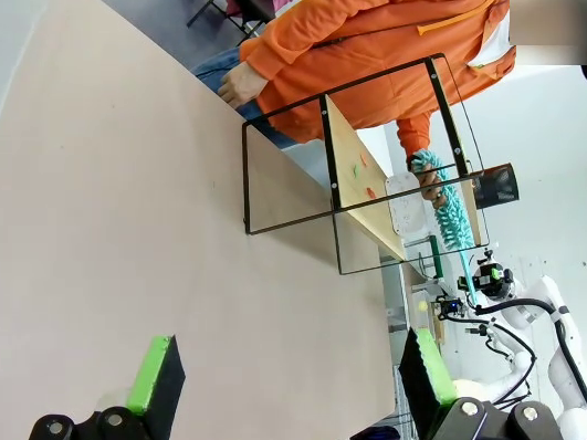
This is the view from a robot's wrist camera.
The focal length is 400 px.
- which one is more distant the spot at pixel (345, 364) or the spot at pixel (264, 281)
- The farther one is the spot at pixel (345, 364).
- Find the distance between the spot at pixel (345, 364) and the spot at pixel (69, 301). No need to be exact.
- That's roughly 67 centimetres.
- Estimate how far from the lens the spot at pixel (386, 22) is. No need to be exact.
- Maybe 68 centimetres.
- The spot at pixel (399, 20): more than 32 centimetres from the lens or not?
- yes
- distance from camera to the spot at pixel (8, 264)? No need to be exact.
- That's 27 centimetres.
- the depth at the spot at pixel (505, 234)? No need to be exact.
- Looks like 341 centimetres.
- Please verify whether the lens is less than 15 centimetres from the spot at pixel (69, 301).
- no
